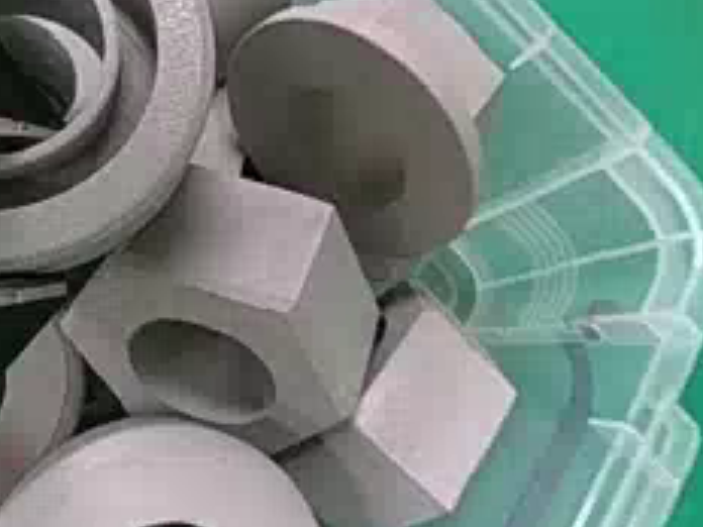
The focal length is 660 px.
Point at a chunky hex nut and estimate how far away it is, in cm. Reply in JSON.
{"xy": [222, 319], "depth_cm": 18.8}
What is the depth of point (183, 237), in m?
0.192
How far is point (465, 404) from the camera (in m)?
0.229
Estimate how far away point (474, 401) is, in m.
0.231
